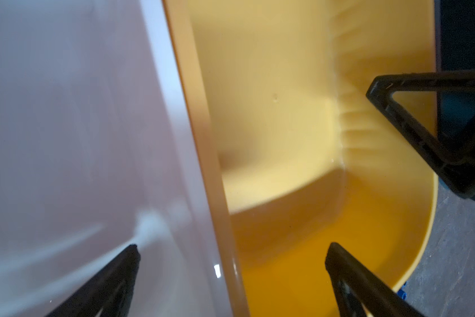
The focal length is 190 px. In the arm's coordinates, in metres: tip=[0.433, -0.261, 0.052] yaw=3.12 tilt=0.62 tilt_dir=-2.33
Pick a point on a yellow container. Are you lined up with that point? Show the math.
Yellow container: pixel (294, 42)
Spot straight below the gripper: (231, 256)
Offset right in the image ≈ 0.069 m
Offset up in the image ≈ 0.125 m
Image right, in the arm's axes = (cos(yaw), sin(yaw)) = (cos(3.12), sin(3.12)) = (-1.000, 0.022)
Image up, in the arm's axes = (-sin(yaw), cos(yaw)) = (-0.022, -1.000)
Move = offset right × image right + offset up × image up = 0.069 × (-1.000, 0.022) + 0.125 × (-0.022, -1.000) = (-0.072, -0.123) m
Goal = tip + move = (0.433, -0.261) + (-0.072, -0.123) = (0.361, -0.384) m
Length of the move = √((-0.072)² + (-0.123)²) = 0.143 m
Lined up (within 0.02 m)? 0.143 ≥ 0.02, so no
